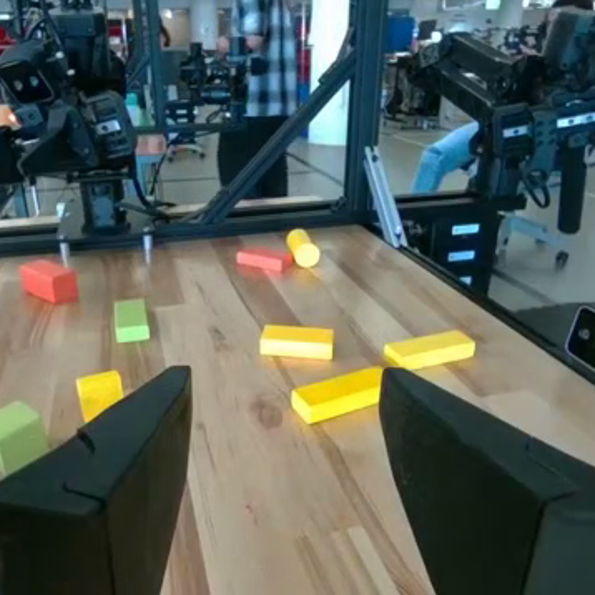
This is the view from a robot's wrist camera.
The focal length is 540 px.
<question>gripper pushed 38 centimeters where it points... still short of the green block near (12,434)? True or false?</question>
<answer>False</answer>
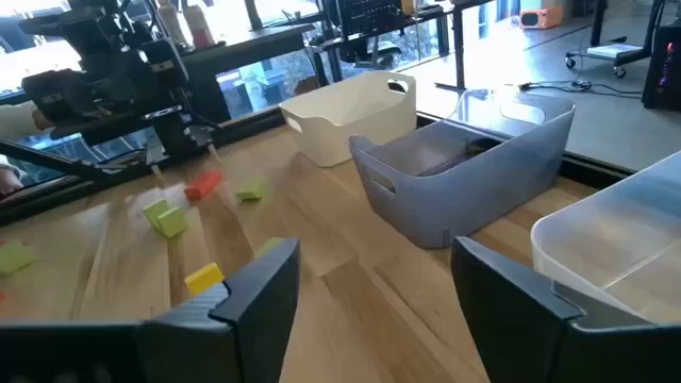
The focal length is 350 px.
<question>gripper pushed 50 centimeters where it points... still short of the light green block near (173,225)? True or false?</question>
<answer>False</answer>
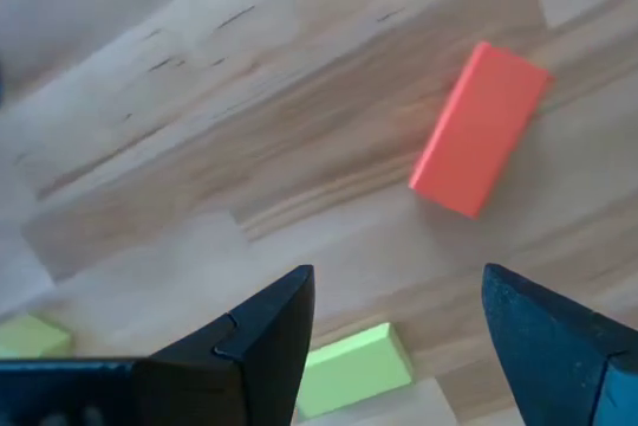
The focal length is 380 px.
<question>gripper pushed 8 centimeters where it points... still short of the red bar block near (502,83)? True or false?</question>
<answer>False</answer>
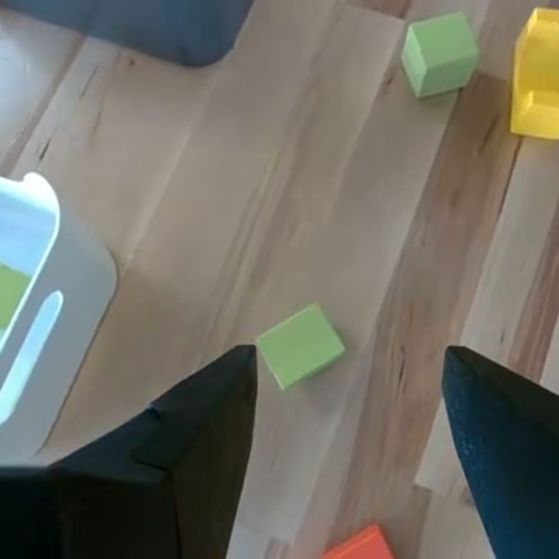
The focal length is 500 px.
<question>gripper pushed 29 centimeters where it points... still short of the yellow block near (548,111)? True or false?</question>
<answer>False</answer>
